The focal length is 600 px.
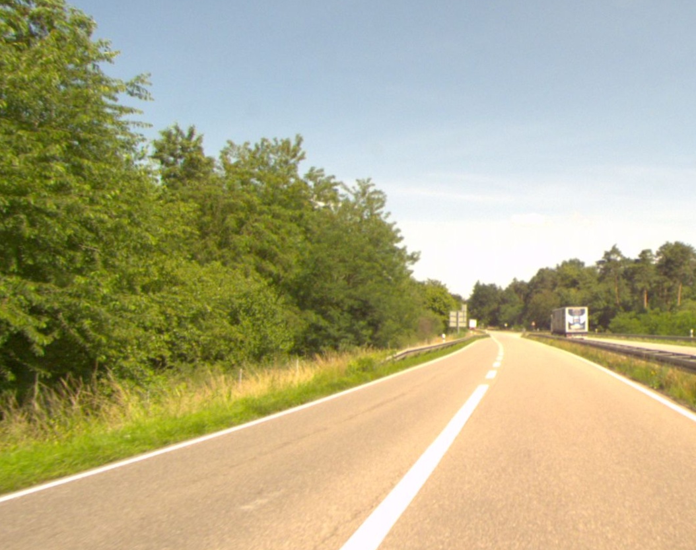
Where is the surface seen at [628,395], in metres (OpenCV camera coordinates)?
(7.23, 3.11, 14.25)

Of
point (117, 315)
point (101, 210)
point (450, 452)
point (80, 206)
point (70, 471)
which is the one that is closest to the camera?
point (450, 452)

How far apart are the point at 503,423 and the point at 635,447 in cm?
273

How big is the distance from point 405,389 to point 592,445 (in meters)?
9.21

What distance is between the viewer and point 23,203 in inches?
565

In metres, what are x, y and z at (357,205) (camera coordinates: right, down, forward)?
(1.25, -5.14, 47.52)

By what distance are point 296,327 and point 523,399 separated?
1139 inches

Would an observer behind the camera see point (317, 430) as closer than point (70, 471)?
No

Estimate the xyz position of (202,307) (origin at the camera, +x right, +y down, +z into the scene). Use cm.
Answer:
(-553, 147, 2833)

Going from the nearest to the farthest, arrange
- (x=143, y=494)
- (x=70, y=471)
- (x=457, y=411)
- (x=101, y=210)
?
(x=143, y=494) → (x=70, y=471) → (x=457, y=411) → (x=101, y=210)

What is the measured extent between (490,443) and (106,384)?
16.8 meters

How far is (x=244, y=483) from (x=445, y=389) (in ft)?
33.2

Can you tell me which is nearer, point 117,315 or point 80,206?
point 80,206

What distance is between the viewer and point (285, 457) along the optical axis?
8786 mm

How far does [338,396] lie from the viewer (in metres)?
16.4

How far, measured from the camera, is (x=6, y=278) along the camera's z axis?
1438 cm

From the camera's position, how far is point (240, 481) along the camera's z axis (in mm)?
7620

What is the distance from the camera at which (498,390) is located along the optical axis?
15.8 metres

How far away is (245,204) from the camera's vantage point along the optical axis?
40.2 meters

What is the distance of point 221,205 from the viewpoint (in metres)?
41.3

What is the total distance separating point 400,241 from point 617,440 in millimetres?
35549

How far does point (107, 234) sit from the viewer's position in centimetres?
1690

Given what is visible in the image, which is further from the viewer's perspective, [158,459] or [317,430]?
[317,430]
